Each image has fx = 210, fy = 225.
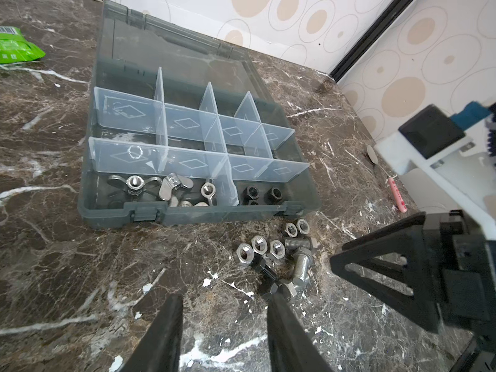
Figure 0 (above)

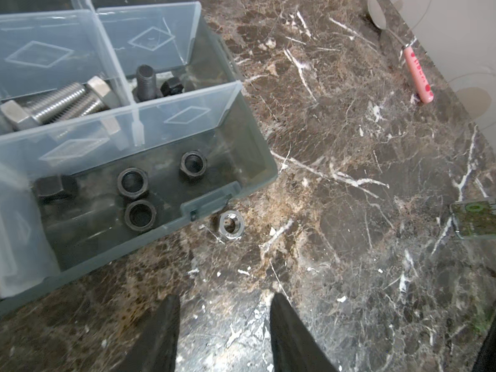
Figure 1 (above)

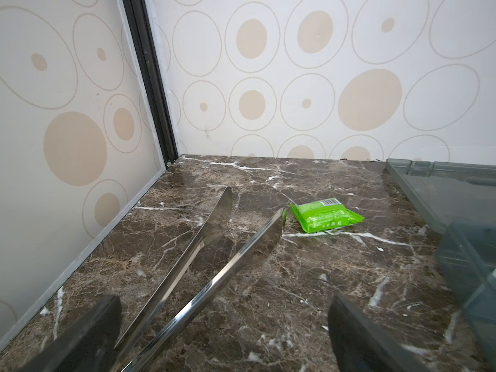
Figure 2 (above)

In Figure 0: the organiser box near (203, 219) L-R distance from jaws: 24 millimetres left
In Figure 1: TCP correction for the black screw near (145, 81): 54 millimetres left, then 83 millimetres up
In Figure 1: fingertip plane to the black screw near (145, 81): 104 millimetres
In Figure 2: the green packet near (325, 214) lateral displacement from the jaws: 133 millimetres right
